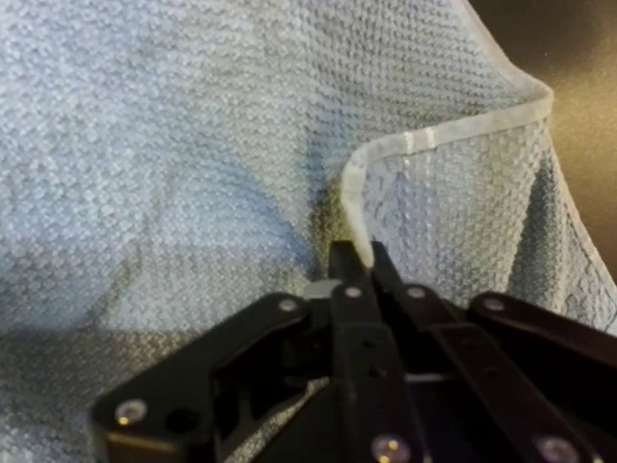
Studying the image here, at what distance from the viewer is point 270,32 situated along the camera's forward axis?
16.1 centimetres

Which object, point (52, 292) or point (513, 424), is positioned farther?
point (52, 292)

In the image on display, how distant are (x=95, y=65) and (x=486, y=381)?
13.5cm

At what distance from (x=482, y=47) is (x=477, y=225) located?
6.9cm

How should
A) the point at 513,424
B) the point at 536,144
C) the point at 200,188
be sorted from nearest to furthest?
the point at 513,424
the point at 200,188
the point at 536,144

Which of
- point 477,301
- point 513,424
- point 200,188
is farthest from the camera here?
point 200,188

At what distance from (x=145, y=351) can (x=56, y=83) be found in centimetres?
8.8

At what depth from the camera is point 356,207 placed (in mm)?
168

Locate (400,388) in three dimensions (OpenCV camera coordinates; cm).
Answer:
(1.6, 2.8, 8.5)

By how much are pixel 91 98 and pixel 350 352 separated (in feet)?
0.35

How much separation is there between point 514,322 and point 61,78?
141mm

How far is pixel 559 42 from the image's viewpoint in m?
0.26

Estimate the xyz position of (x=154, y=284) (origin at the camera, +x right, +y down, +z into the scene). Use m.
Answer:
(-0.051, 0.018, 0.153)

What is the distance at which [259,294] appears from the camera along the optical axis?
16.6 cm

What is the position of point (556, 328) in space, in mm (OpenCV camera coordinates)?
(58, 23, 114)

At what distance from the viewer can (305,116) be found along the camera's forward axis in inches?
6.67

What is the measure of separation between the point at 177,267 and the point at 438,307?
8.3 cm

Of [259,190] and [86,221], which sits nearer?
[86,221]

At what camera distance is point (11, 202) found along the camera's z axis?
13.1 centimetres

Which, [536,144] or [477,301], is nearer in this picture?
[477,301]

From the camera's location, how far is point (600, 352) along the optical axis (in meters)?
0.11

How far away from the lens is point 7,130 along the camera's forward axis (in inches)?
5.09

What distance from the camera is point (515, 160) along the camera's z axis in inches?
7.48
